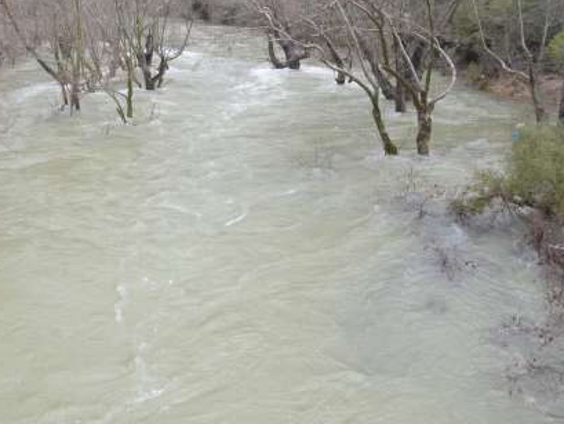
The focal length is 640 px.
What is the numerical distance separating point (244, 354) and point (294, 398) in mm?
1003

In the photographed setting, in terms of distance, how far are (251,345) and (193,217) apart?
14.3ft

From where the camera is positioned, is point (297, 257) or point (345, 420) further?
point (297, 257)

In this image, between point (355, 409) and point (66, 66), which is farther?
point (66, 66)

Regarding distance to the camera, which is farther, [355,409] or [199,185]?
[199,185]

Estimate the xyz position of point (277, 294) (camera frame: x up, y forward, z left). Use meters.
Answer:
(-1.15, 9.16, 0.08)

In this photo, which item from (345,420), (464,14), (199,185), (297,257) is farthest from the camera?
(464,14)

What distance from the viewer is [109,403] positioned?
6.88 m

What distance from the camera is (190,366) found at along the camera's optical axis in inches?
298

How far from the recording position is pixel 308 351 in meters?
7.88

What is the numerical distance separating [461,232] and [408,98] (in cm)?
950

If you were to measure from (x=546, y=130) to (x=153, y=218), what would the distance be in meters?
6.83

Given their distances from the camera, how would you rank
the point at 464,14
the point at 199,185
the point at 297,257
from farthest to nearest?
the point at 464,14, the point at 199,185, the point at 297,257

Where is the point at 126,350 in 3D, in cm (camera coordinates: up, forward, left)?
(-167, 783, 191)

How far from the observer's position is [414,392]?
7150mm

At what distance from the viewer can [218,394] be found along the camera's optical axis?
23.3 ft

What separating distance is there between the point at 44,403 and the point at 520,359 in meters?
5.23

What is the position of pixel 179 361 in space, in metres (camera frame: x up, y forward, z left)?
(-1.75, 7.65, 1.22)

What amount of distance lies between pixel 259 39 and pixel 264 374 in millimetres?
31270

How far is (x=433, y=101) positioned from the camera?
13510mm

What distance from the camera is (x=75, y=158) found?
608 inches

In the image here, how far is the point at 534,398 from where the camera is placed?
22.7ft

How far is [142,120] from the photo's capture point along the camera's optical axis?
62.9ft
